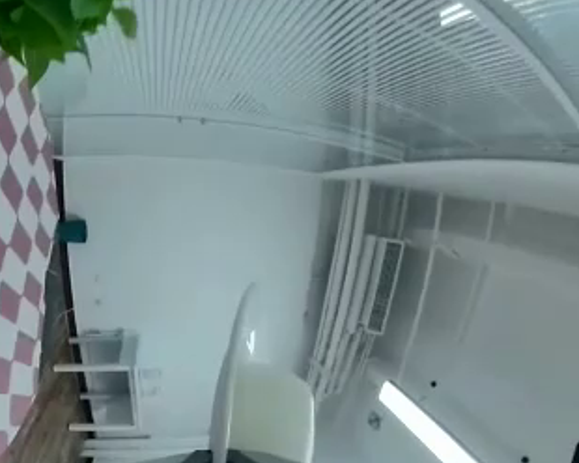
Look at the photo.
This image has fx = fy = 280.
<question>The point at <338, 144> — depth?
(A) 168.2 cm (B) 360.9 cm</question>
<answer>A</answer>
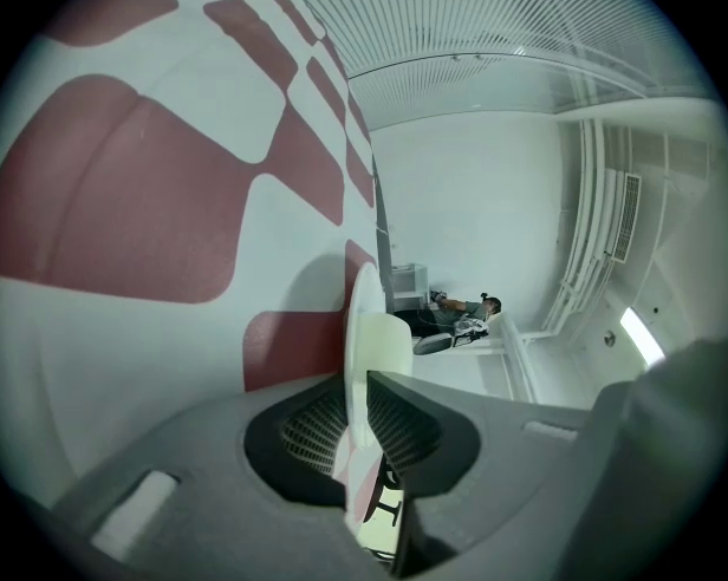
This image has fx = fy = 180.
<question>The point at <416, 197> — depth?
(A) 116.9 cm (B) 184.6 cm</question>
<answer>B</answer>
